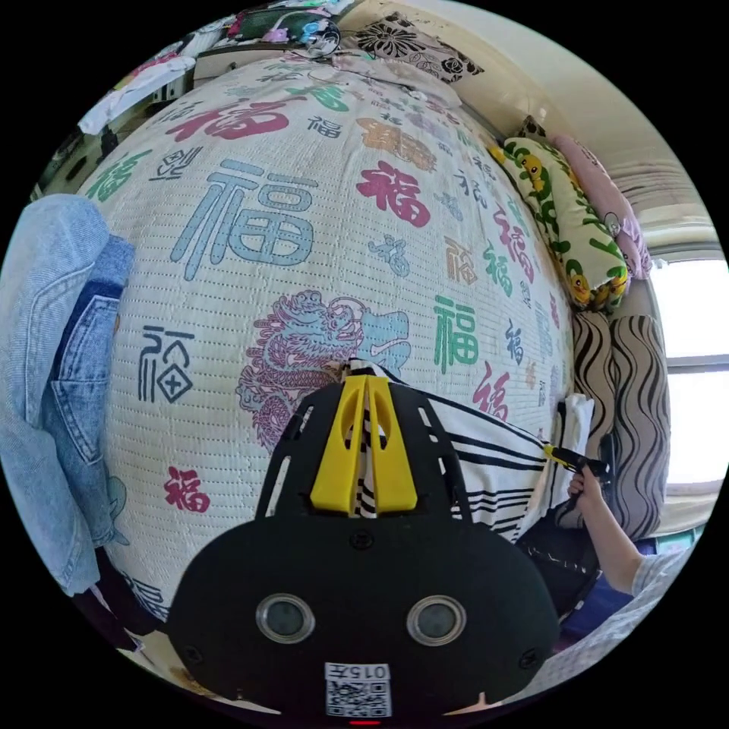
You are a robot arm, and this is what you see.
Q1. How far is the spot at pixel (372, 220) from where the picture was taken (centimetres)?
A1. Around 21.6 centimeters.

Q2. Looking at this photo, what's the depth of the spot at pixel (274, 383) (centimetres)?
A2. It's about 16.7 centimeters away.

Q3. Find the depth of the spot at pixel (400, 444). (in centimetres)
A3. I'd estimate 8.0 centimeters.

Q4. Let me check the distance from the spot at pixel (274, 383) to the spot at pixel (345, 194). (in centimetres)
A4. It comes to 23.1 centimeters.

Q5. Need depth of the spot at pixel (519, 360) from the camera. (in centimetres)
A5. Roughly 34.7 centimeters from the viewpoint.

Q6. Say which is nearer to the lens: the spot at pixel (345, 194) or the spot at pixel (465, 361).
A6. It looks like the spot at pixel (345, 194) is nearer.

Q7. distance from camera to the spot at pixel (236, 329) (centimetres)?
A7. Its depth is about 15.5 centimeters.

